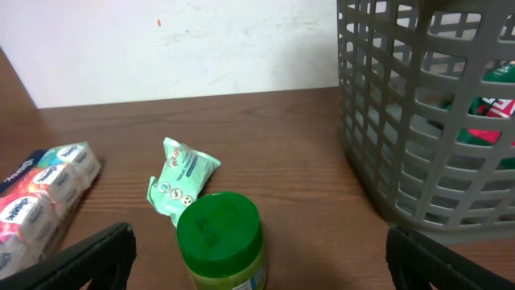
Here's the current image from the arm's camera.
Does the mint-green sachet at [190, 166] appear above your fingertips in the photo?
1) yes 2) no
1)
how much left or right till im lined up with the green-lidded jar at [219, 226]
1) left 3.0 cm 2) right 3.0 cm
1)
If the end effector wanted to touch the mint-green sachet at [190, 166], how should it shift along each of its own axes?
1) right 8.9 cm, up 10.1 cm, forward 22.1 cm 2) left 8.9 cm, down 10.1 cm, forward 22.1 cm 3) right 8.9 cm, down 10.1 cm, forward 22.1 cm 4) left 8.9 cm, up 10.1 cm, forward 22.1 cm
2)
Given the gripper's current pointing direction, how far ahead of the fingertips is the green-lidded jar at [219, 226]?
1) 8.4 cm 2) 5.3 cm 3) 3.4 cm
1)
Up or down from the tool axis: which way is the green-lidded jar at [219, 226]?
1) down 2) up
1)
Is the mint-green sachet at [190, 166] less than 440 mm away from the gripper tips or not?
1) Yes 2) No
1)
